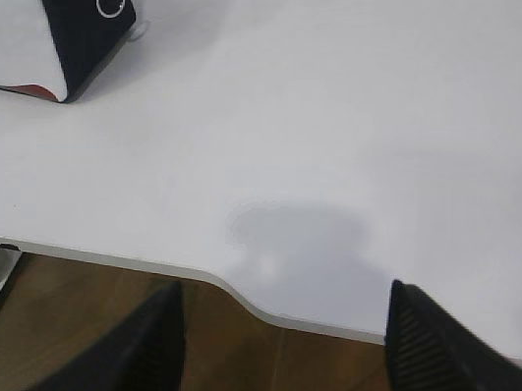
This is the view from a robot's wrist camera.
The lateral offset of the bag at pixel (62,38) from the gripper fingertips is 7 inches to the left.
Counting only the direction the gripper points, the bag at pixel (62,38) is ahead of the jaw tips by 13 inches.
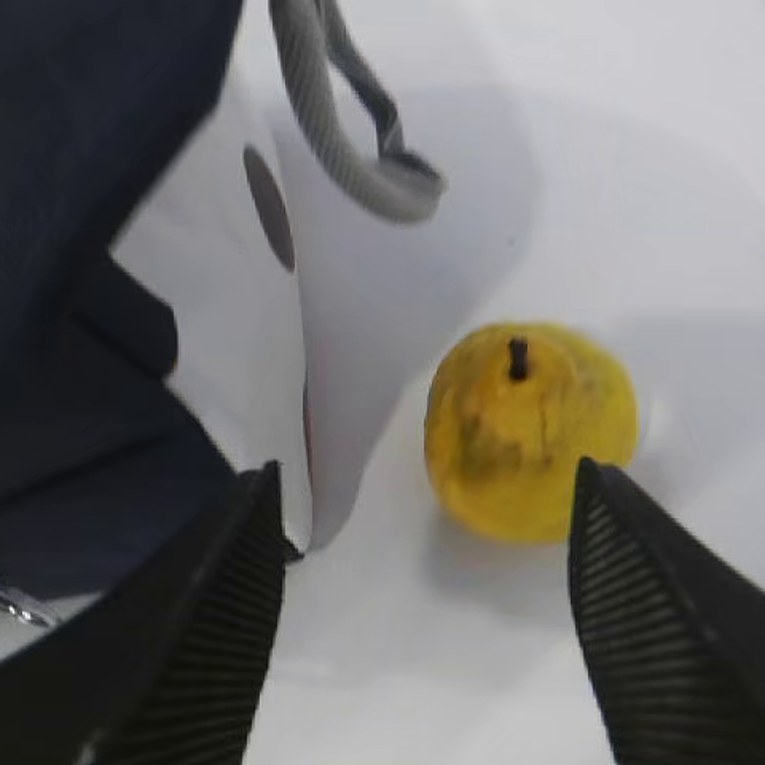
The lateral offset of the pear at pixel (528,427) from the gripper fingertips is 1 inch to the right.
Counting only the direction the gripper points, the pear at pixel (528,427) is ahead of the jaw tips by 3 inches.
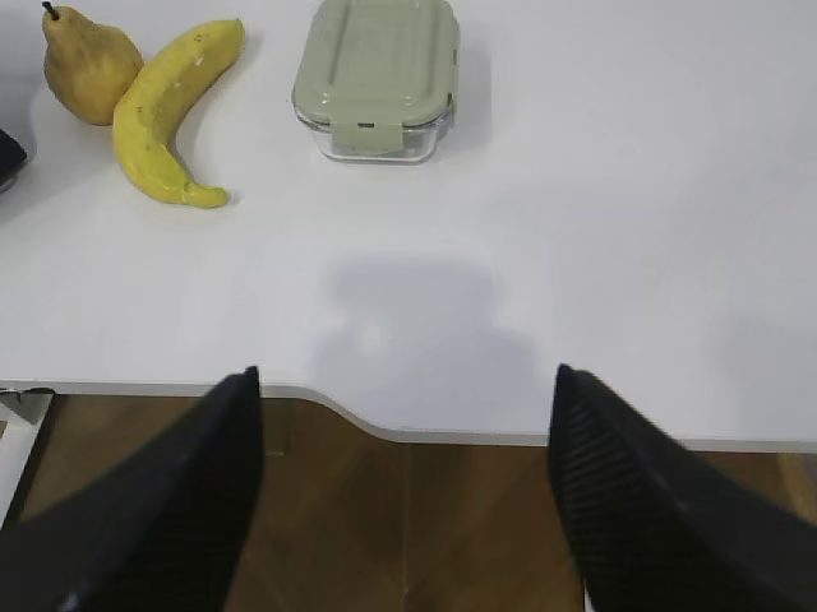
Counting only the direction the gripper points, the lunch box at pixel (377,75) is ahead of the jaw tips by 13 inches.
